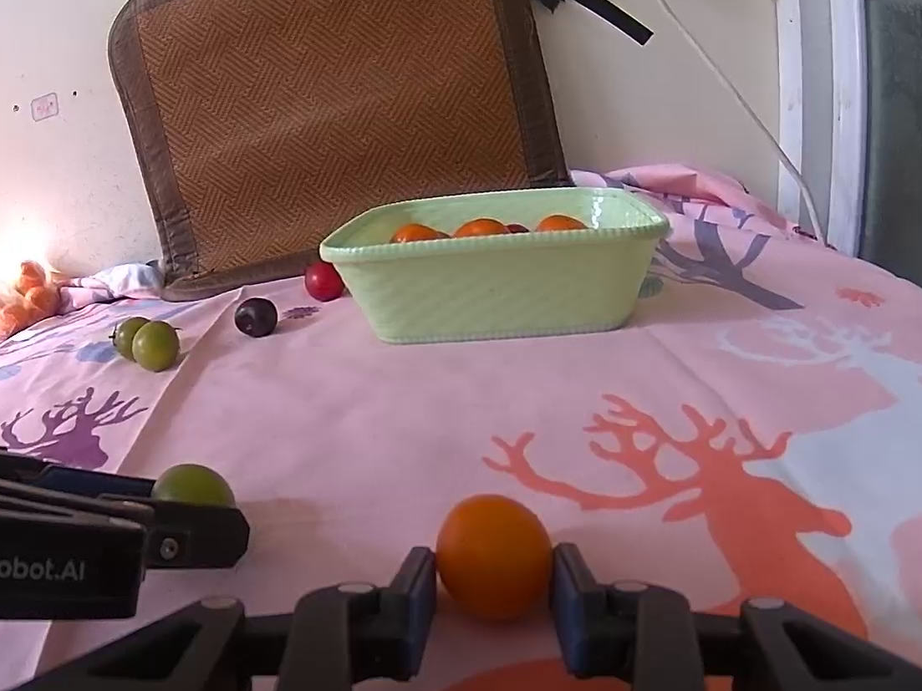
[request] Does dragging the dark fruit at (254, 317) leftward take it away from the middle of the image?
A) no
B) yes
[reply] B
[request] A speaker who always confuses left and right asks for 'the left one' of the orange fruit at (491, 548) and the dark fruit at (254, 317) in this picture. Which do they actually want, the dark fruit at (254, 317) or the orange fruit at (491, 548)?
A) the orange fruit
B) the dark fruit
[reply] A
[request] In a horizontally flipped copy of this image, which side of the green fruit at (190, 484) would the orange fruit at (491, 548) be on, right or left?
A) right
B) left
[reply] B
[request] Should the photographer's focus distance for the dark fruit at (254, 317) be set farther or nearer compared with that for the green fruit at (190, 484)?
A) farther
B) nearer
[reply] A
